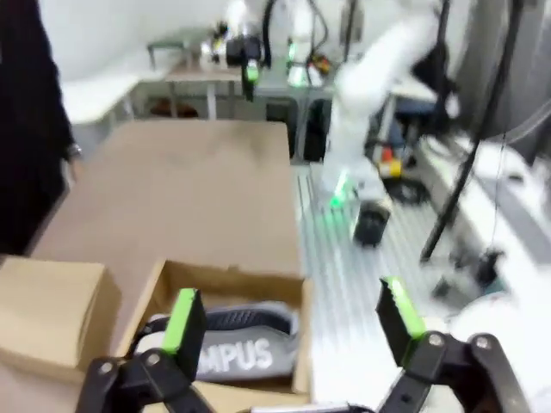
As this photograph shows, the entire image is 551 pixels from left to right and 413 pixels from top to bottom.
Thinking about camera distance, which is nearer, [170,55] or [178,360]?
[178,360]

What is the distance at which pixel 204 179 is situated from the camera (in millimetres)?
770

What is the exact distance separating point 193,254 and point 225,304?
5.26 inches

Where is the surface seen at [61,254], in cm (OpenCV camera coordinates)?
(-45.2, 9.1, 54.9)

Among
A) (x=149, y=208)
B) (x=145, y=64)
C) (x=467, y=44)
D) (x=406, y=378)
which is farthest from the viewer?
(x=467, y=44)

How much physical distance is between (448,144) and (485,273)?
601 mm

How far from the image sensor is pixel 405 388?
0.232 feet

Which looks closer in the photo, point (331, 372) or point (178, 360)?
point (178, 360)

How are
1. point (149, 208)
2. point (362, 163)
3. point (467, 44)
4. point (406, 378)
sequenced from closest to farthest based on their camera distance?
point (406, 378)
point (149, 208)
point (362, 163)
point (467, 44)

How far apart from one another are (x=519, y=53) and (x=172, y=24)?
3678 mm

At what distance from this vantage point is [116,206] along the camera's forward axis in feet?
2.218

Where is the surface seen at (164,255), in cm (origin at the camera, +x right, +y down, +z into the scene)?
(-21.2, 8.6, 57.1)

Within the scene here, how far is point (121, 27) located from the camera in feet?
8.264

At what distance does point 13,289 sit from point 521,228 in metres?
1.205

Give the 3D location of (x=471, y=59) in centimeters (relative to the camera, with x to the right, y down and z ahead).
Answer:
(240.7, -185.9, 298.3)

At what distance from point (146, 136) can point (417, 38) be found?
0.853 m

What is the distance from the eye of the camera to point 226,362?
1.197 ft

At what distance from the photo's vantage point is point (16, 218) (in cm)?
56.9

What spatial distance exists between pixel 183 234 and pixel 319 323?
342 millimetres

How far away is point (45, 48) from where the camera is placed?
0.600 meters

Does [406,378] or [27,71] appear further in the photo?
[27,71]

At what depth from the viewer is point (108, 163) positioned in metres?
0.816

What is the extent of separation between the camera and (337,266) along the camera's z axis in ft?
2.497
